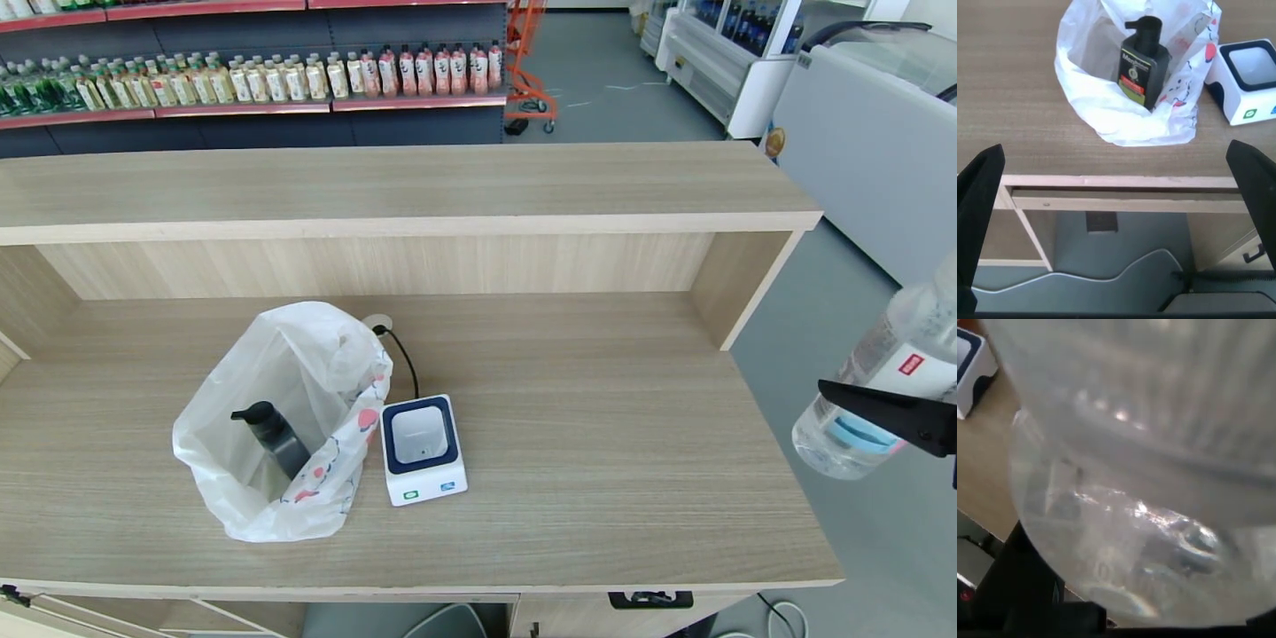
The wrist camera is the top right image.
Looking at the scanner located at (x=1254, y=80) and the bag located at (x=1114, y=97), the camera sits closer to the bag.
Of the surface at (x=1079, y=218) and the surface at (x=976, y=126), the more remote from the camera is the surface at (x=1079, y=218).
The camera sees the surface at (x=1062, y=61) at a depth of 37.1 cm.
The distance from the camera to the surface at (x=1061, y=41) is 38.4 cm.
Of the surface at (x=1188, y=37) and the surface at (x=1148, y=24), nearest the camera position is the surface at (x=1148, y=24).
